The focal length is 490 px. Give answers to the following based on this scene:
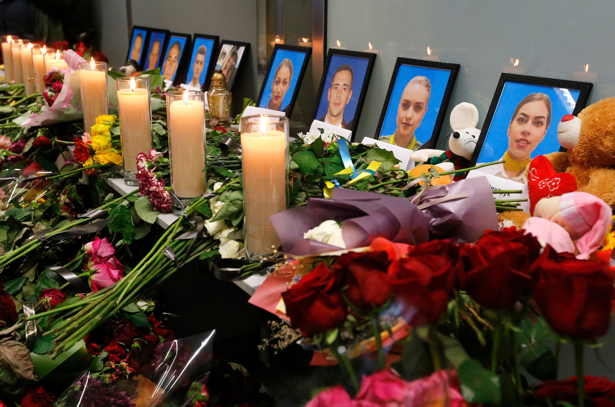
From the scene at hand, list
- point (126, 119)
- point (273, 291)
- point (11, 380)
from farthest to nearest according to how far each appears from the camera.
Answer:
point (126, 119), point (11, 380), point (273, 291)

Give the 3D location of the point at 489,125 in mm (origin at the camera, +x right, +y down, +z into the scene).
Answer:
(460, -197, 1248)

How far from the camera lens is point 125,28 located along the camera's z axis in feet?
12.2

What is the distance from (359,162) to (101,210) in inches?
21.4

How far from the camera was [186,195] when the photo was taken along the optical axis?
98 cm

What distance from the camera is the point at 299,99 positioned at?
2.09 meters

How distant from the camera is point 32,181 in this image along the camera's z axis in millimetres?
1373

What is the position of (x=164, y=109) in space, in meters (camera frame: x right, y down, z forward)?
(-0.47, -0.31, 1.62)

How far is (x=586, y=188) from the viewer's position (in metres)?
0.82

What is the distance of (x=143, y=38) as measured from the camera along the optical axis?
336 cm

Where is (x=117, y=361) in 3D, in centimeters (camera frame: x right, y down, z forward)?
(-35, 29, 91)

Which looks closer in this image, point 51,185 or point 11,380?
point 11,380

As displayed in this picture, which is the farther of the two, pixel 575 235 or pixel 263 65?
pixel 263 65

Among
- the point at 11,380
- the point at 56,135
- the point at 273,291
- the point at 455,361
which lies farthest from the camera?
the point at 56,135

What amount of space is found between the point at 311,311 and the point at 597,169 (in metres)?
0.64

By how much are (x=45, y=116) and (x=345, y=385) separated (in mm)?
1525

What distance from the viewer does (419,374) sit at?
17.8 inches

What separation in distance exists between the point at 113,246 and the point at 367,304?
77cm

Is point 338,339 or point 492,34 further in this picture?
point 492,34

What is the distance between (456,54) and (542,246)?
98 cm

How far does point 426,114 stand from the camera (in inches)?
56.9

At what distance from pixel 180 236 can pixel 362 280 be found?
1.61 ft

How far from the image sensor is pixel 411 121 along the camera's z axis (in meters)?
1.49
